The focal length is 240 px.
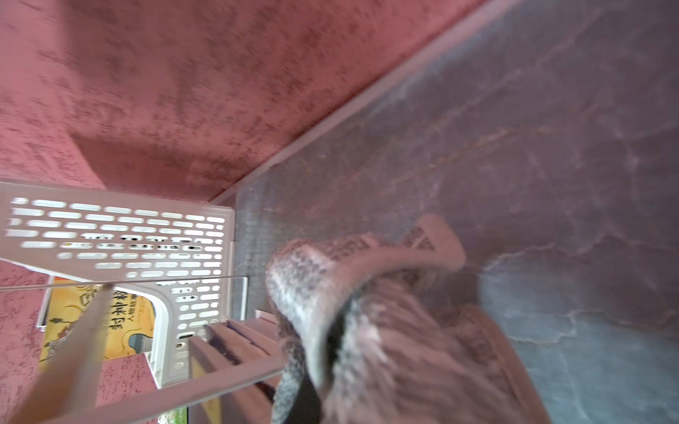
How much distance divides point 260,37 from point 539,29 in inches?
7.08

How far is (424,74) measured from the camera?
166mm

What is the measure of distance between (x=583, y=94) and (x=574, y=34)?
2.8cm

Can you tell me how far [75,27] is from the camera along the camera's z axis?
6.99 inches

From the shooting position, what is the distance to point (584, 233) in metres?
0.098

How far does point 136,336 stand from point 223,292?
9.48 inches

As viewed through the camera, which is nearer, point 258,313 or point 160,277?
point 258,313

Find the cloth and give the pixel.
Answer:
(367, 311)

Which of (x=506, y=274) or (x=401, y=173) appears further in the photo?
(x=401, y=173)

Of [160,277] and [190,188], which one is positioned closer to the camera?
[160,277]

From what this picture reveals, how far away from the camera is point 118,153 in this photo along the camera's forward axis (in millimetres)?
389

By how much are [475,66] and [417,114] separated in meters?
0.040

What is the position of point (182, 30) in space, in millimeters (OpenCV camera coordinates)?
(-117, -126, 181)

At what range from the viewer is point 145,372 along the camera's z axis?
0.695 m

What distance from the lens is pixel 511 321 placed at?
113mm

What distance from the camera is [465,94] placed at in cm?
14.3

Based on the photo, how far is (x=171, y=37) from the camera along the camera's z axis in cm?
18.7

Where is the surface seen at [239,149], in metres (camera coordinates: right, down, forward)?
(-0.153, -0.086, 0.380)
